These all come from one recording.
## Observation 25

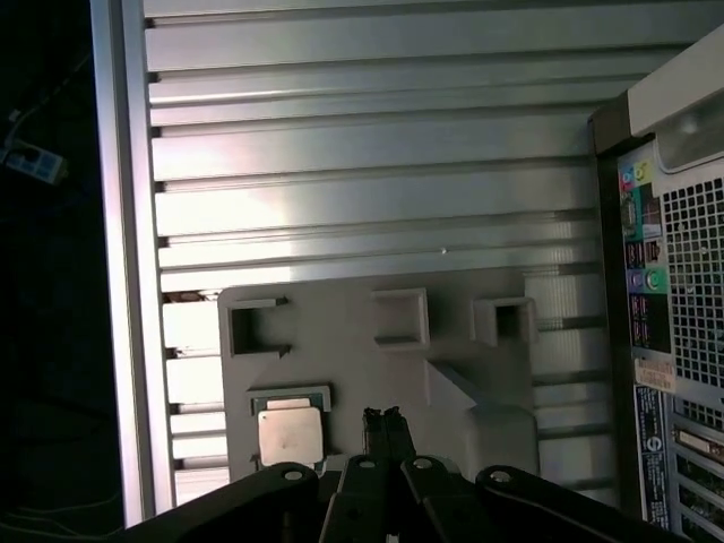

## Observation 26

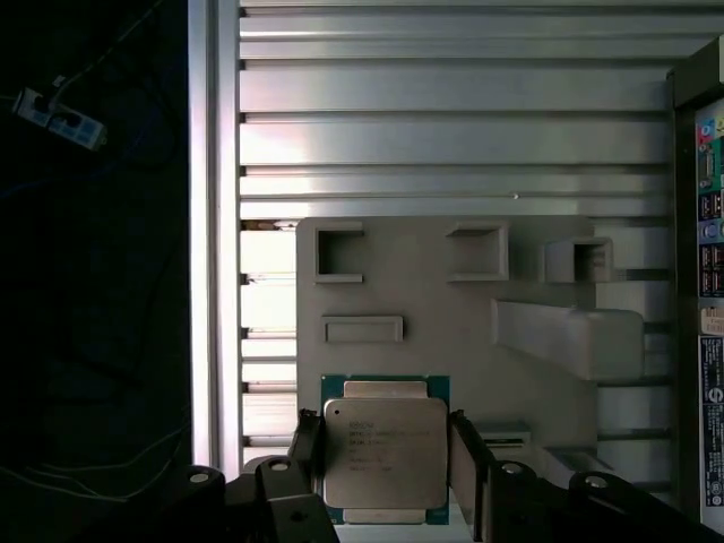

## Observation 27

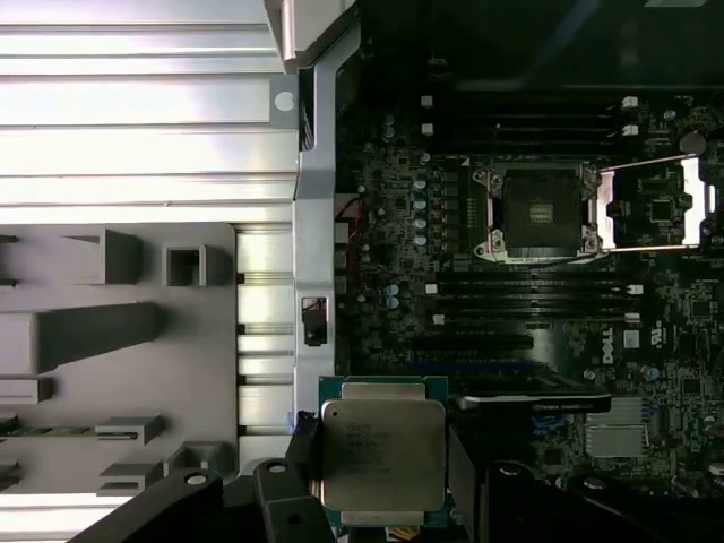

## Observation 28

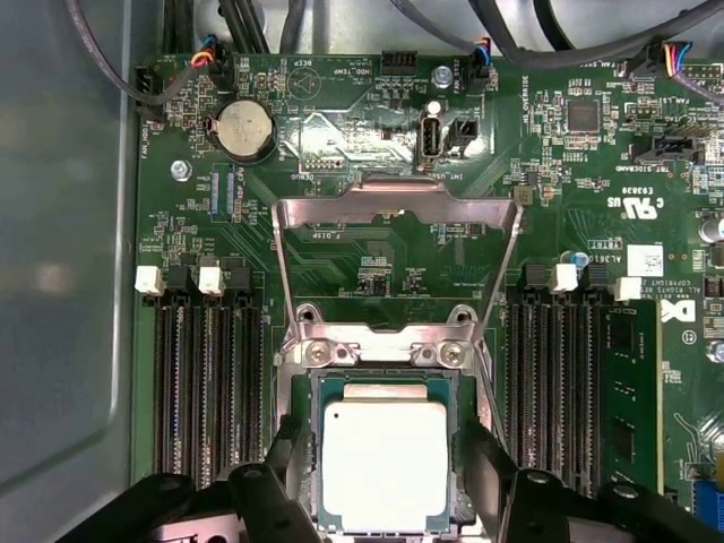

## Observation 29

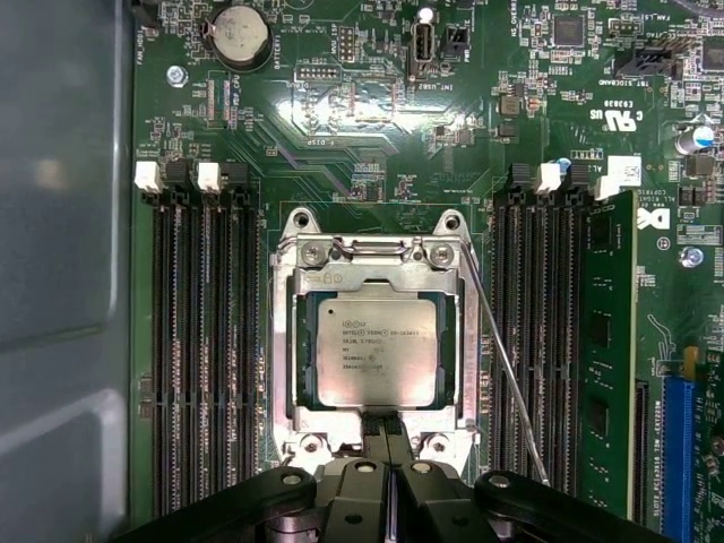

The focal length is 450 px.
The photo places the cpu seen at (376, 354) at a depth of 6.4in.
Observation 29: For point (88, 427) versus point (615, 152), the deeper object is point (615, 152).
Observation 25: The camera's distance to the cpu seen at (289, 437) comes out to 11.7in.
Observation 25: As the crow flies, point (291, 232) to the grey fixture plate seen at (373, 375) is 4.6in.
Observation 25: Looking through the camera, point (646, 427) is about 12.1in away.
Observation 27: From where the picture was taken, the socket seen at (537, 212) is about 13.1in away.
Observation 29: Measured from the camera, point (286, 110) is 6.6in away.
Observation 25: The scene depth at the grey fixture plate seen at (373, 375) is 12.4in.
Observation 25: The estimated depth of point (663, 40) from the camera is 12.8in.
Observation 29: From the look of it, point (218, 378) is 6.6in from the camera.
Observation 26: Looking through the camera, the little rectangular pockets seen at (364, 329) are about 12.2in away.
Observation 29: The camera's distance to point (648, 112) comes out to 6.8in.
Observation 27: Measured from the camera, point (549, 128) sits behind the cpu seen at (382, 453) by 7.2in.
